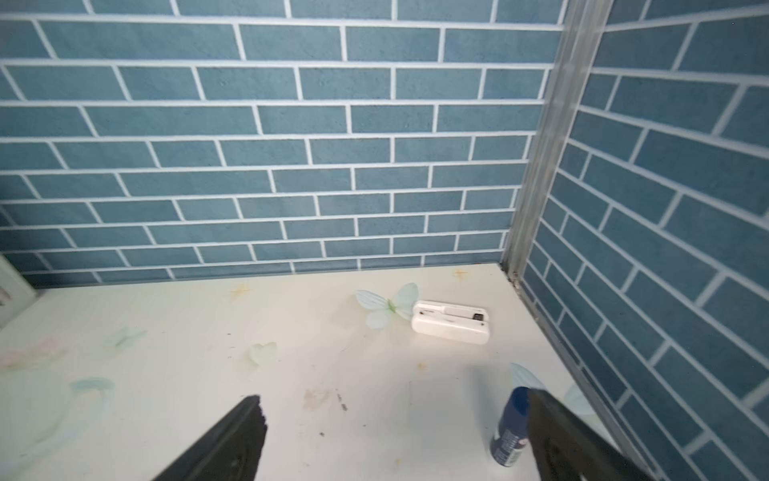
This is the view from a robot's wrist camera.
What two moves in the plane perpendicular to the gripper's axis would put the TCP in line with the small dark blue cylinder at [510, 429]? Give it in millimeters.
Move 100 mm right and 138 mm down.
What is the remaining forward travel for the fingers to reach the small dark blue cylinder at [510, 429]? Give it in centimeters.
7.7 cm along the approach axis.
